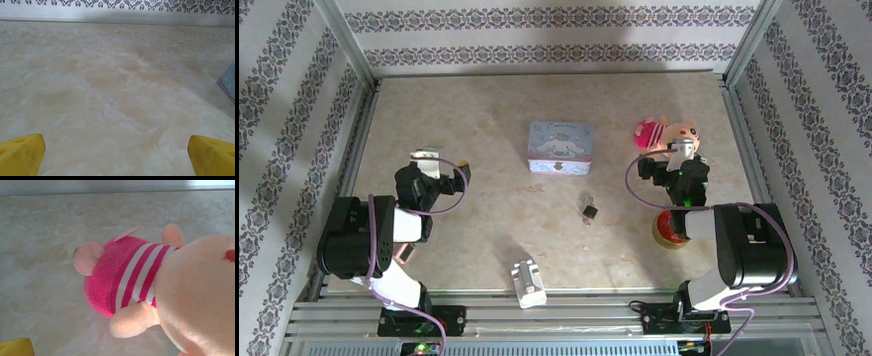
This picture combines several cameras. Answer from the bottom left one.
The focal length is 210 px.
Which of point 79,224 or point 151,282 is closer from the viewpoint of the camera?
point 151,282

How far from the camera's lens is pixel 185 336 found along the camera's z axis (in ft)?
0.429

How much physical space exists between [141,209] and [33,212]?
202 mm

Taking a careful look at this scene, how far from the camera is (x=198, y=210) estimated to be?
1.155 ft

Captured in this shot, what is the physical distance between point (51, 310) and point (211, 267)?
0.565ft

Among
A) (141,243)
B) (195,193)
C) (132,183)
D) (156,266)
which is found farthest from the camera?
(132,183)

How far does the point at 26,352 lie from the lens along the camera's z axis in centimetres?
9.1

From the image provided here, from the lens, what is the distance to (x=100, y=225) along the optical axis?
0.345 meters

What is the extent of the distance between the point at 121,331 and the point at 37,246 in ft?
0.732

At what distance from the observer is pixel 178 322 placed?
13.4 centimetres

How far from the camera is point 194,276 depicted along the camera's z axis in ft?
0.438

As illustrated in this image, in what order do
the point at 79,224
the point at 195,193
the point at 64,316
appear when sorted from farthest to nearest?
the point at 195,193, the point at 79,224, the point at 64,316

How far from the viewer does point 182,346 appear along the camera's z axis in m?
0.136

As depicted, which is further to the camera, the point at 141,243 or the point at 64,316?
the point at 64,316

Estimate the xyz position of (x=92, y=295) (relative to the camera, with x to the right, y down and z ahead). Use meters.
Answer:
(-0.021, 0.024, 0.181)

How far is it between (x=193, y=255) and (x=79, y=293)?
144mm

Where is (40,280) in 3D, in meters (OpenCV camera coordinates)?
(-0.095, 0.016, 0.266)

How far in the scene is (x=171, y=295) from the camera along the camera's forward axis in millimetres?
140

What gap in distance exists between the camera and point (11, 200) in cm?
44.8

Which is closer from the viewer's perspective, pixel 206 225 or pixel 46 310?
pixel 46 310

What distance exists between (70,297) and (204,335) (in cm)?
16.0

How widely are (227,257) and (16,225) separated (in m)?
0.350

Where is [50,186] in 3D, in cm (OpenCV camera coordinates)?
(-14.4, -17.6, 45.9)
